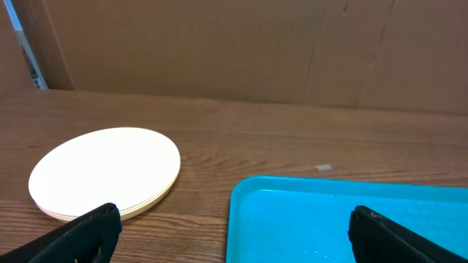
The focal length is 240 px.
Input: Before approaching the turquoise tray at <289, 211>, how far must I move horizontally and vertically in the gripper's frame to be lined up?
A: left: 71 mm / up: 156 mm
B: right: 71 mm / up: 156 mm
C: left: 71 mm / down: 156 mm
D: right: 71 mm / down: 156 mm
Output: D
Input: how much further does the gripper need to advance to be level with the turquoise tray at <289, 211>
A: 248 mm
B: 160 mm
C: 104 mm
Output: B
